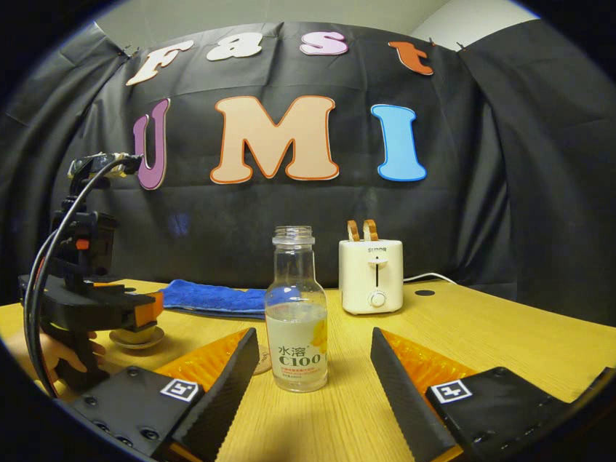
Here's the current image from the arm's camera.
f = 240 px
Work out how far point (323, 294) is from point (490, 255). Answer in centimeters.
Somewhere around 86.1 cm.
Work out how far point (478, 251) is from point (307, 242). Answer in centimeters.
Somewhere around 82.6 cm.
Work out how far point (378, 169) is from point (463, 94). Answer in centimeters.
Somewhere around 65.7 cm.
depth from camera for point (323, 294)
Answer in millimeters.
Roughly 249 mm from the viewpoint.
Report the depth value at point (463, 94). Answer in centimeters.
Estimated at 70.2 cm.
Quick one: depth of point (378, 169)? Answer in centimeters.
Somewhere near 73.9 cm.
